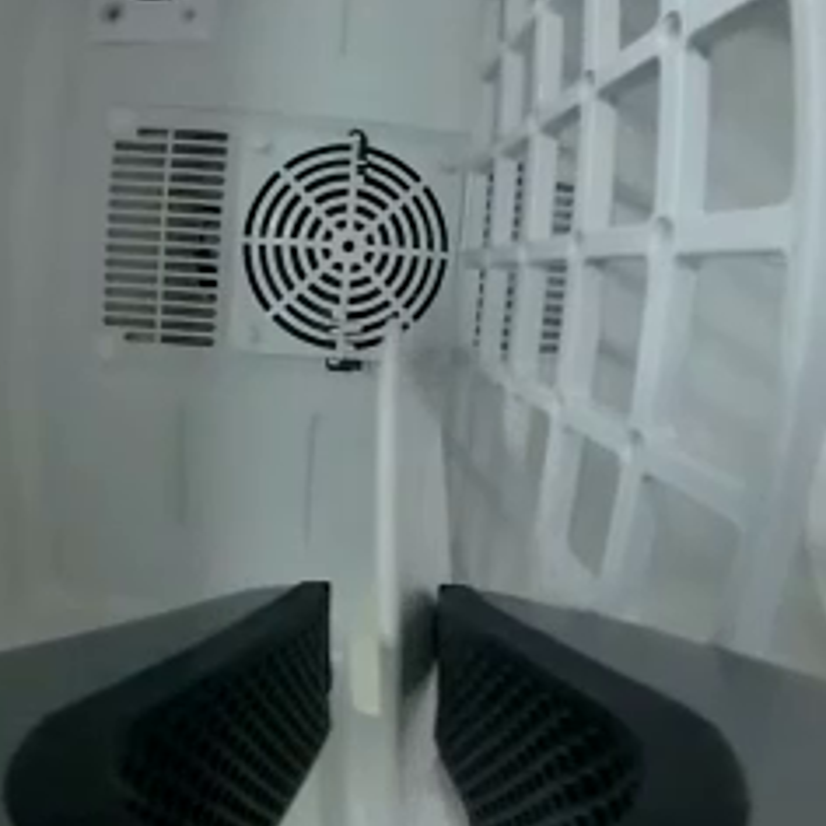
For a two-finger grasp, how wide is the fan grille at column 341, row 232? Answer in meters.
0.077
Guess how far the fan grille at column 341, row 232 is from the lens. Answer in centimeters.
19.1
